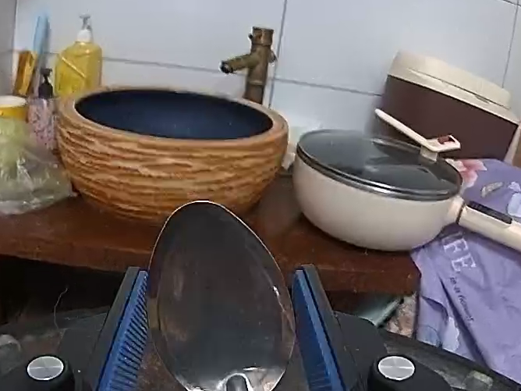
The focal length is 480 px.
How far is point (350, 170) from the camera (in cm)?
68.2
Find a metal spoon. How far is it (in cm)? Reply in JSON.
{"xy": [217, 300], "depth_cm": 11.6}
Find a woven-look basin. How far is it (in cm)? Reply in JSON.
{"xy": [144, 152], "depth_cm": 62.6}
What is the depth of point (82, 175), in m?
0.69
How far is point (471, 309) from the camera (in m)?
0.63
